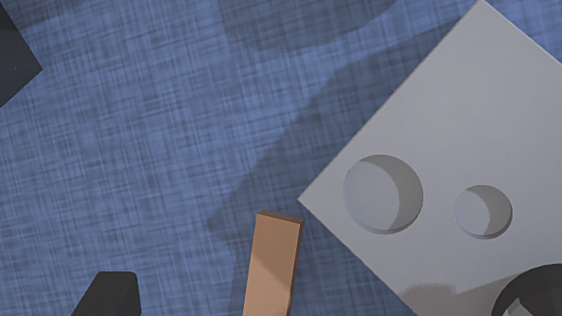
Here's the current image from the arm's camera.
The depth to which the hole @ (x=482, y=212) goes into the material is 4 mm.
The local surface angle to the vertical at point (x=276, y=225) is 90 deg.
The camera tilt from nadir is 20 deg.
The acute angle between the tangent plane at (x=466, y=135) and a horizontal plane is 0 deg.
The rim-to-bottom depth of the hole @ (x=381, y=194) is 5 mm.
